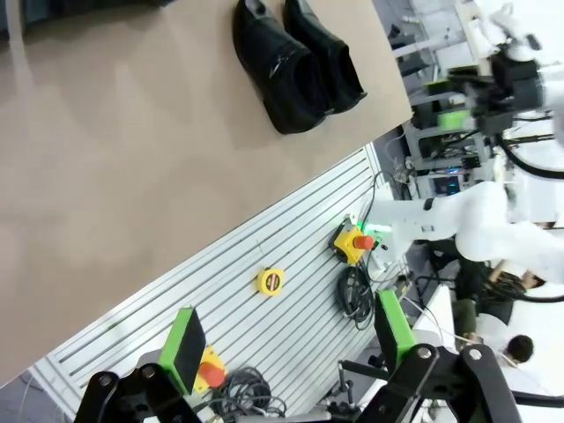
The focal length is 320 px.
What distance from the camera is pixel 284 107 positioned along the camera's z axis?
50.1cm

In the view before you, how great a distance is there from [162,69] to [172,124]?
8.6 centimetres

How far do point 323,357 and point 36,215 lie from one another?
78.3 cm

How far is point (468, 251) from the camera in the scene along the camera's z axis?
69.2 centimetres

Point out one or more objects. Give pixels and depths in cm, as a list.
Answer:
- red stop button (358,242): 79.8 cm
- yellow tape measure (269,281): 68.8 cm
- slotted metal plate (291,256): 75.4 cm

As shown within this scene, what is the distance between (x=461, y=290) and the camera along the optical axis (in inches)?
101.23

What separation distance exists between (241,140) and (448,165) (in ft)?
8.473

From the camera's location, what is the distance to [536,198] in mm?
2405

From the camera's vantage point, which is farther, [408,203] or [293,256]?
[408,203]

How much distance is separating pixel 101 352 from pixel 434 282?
319.6 cm

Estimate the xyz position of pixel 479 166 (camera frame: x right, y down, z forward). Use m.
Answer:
(1.669, -0.428, 2.365)

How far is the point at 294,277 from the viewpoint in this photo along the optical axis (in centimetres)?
76.3

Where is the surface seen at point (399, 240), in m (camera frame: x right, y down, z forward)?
(0.331, 0.066, 0.881)

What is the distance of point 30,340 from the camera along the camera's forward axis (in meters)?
0.283

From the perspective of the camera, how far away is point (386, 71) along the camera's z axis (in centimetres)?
81.3

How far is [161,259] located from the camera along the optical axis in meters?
0.413

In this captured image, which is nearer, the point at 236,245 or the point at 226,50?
the point at 226,50

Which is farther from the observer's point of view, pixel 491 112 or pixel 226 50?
pixel 226 50
